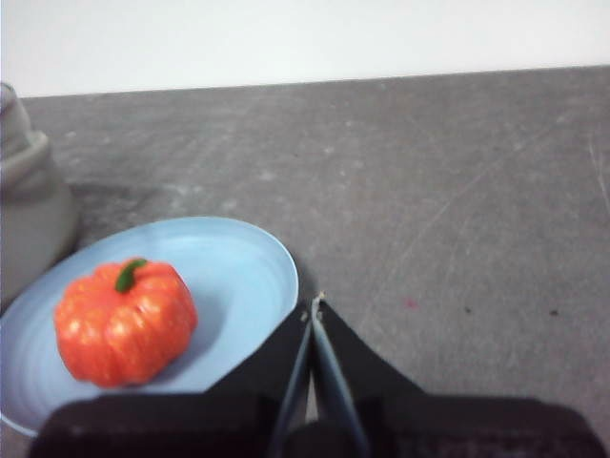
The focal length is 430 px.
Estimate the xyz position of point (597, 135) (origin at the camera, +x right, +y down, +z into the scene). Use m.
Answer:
(0.312, -0.100, 0.472)

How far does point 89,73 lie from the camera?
2.712 ft

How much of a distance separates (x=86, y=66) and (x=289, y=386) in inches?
35.94

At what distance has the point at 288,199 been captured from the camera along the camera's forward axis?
17.13 inches

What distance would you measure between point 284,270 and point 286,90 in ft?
1.620

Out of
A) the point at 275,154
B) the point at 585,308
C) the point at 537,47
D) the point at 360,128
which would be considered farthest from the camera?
the point at 537,47

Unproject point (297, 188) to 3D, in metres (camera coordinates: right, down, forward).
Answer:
(-0.016, -0.041, 0.452)

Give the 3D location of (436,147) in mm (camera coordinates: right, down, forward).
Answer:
(142, -92, 494)

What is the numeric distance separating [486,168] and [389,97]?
252 millimetres

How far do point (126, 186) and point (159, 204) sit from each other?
0.071m

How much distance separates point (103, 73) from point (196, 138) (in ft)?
1.219

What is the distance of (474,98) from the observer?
603 millimetres

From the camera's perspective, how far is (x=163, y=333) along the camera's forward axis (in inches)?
9.71

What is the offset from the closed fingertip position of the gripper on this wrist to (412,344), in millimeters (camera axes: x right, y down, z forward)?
(63, 48, 138)

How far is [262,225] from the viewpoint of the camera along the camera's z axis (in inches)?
15.80

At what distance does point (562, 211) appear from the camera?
368mm

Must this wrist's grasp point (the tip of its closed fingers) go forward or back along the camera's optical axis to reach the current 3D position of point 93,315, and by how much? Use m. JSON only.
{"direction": "forward", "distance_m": 0.105}

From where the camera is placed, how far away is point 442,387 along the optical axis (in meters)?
0.245

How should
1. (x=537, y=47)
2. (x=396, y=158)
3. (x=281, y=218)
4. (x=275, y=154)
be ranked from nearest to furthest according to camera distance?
(x=281, y=218) < (x=396, y=158) < (x=275, y=154) < (x=537, y=47)

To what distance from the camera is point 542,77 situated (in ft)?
2.114

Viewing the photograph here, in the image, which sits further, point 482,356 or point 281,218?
point 281,218

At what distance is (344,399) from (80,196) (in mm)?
493

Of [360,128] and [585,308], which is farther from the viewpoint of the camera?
[360,128]

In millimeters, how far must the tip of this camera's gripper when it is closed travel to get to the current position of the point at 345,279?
197

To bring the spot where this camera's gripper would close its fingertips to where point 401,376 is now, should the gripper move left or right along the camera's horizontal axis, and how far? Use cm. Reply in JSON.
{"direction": "right", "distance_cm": 1.8}

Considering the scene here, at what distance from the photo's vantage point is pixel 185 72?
791mm
